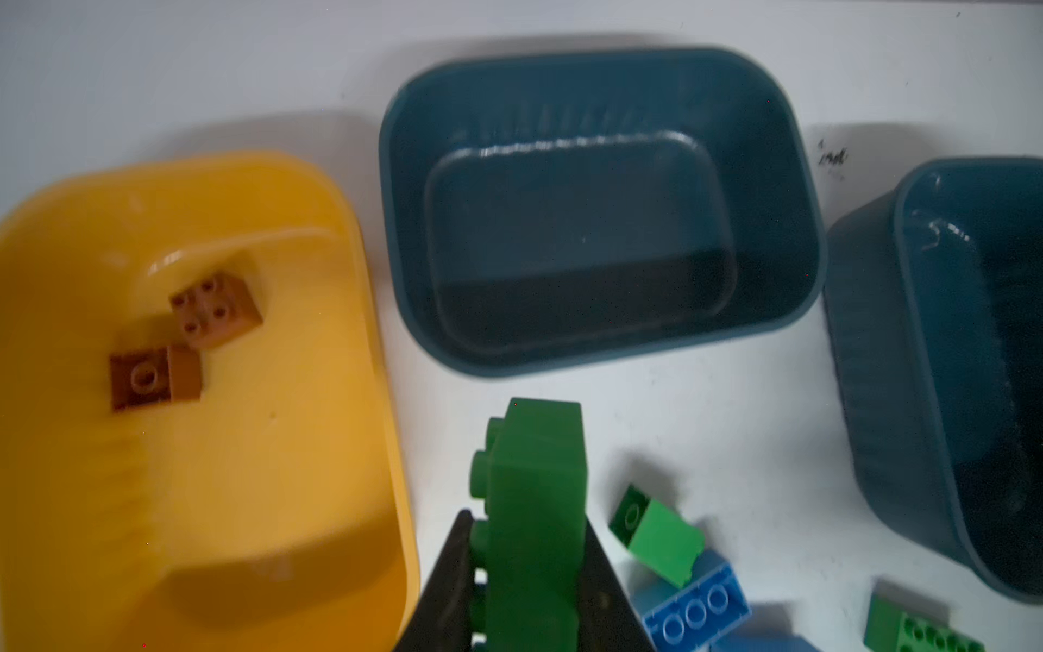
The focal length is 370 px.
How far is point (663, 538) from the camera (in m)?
0.214
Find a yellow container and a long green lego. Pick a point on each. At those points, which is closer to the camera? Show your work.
Yellow container: pixel (212, 524), depth ≈ 21.1 cm
Long green lego: pixel (530, 465), depth ≈ 7.0 cm
Compare the depths: 7.0 < 21.1
Closer to the camera: long green lego
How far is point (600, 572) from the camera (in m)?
0.072
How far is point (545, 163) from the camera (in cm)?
26.4
